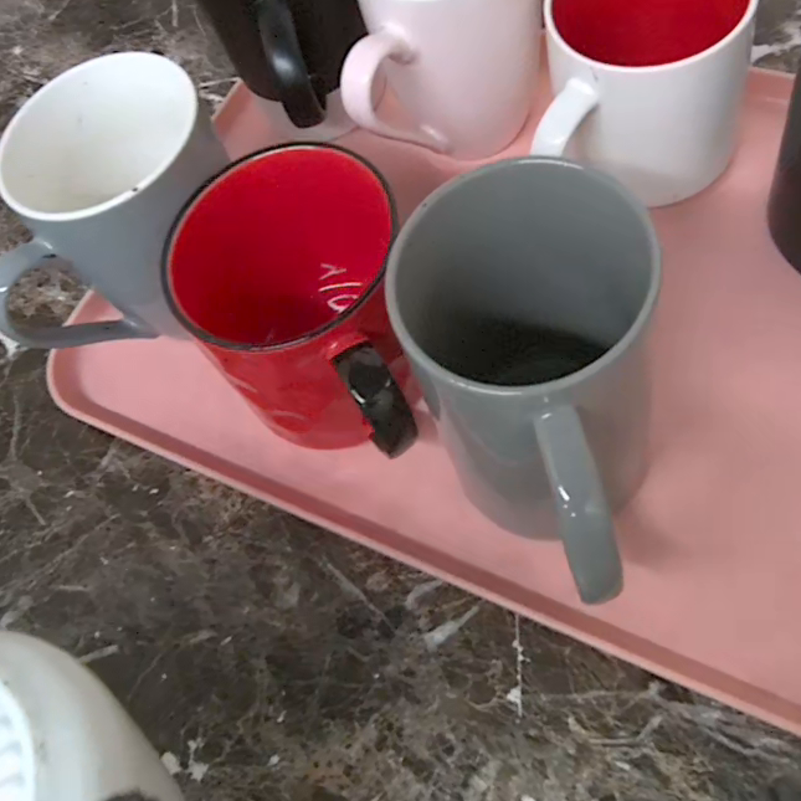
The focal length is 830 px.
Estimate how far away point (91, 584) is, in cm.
34.4
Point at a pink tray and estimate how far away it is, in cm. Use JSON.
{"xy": [792, 520], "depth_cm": 30.7}
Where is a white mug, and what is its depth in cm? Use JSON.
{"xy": [651, 3], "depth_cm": 37.2}
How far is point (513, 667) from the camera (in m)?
0.300
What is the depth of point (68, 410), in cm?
37.1
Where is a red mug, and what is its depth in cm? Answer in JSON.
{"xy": [278, 246], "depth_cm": 34.5}
